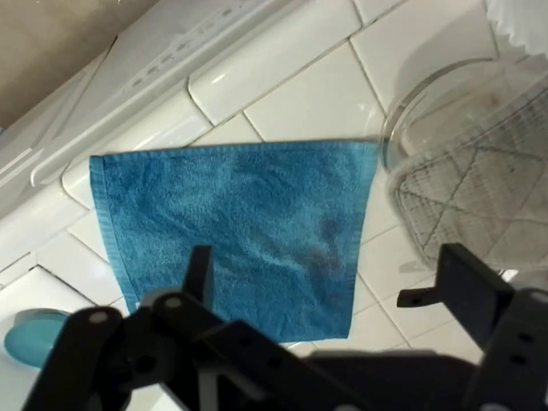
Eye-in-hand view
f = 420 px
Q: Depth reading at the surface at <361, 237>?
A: Approx. 19.7 inches.
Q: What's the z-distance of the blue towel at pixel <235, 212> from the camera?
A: Approx. 17.4 inches.
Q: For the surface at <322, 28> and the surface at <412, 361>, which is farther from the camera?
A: The surface at <322, 28>.
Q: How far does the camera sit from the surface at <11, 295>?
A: Approx. 18.2 inches.
